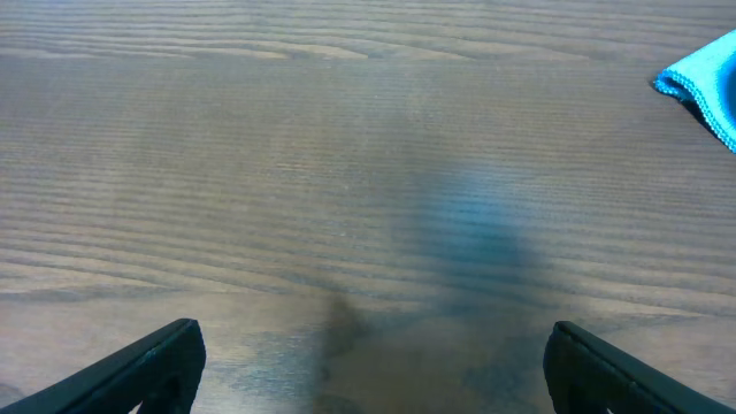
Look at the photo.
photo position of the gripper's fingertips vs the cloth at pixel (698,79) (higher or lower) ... lower
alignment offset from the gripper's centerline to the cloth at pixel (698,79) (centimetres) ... right 19.9; up 4.3
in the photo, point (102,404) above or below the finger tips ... below
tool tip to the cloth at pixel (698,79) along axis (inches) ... 6.5
